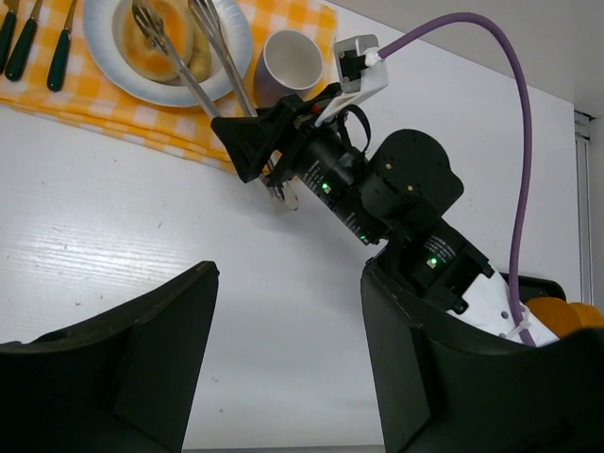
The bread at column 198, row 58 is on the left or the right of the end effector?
left
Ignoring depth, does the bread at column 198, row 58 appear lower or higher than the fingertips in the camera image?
higher
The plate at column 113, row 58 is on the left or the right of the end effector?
left
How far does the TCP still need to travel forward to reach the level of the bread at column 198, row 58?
40 centimetres
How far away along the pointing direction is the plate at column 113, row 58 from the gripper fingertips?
37 centimetres
